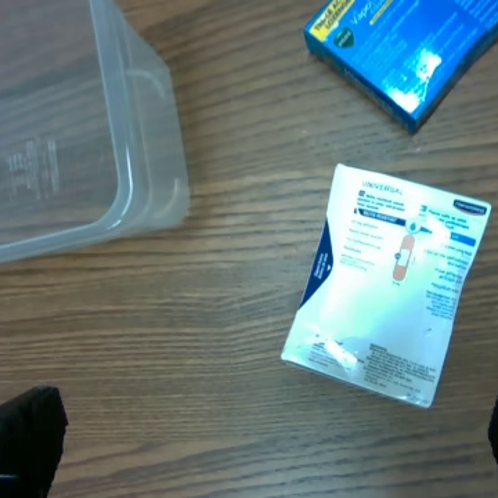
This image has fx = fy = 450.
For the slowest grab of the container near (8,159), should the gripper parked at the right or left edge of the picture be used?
right

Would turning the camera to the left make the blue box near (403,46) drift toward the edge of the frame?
yes

